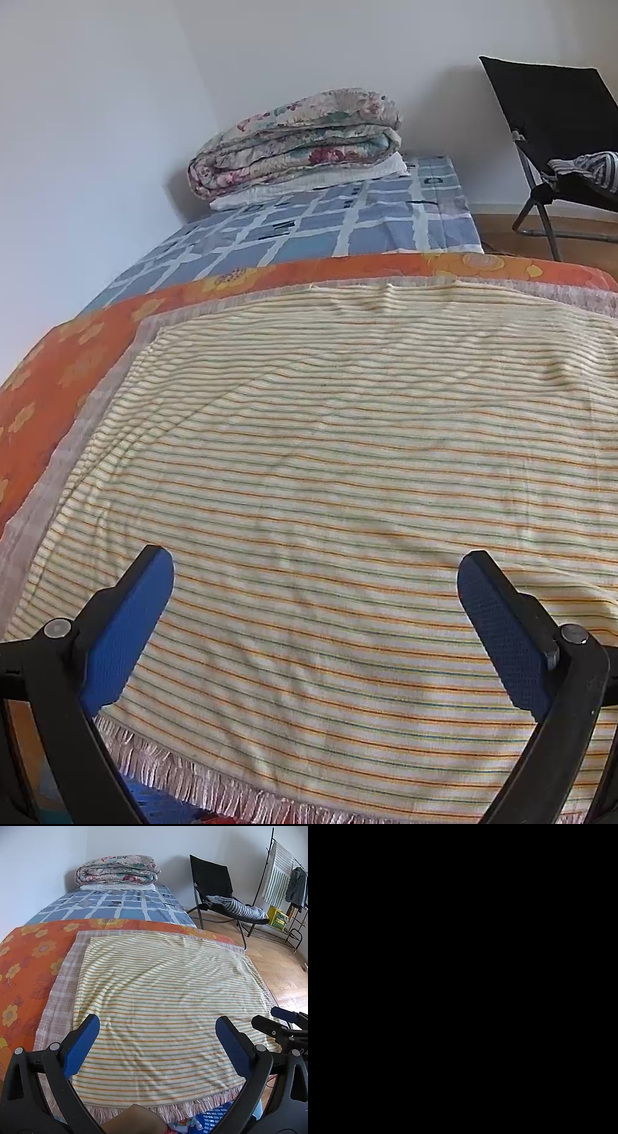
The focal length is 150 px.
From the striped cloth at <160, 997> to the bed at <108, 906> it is 26.5 in.
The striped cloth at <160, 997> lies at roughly 12.3 in from the camera.
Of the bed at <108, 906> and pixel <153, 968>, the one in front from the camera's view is pixel <153, 968>.
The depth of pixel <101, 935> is 16.9 in.
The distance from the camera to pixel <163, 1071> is 8.2 in.
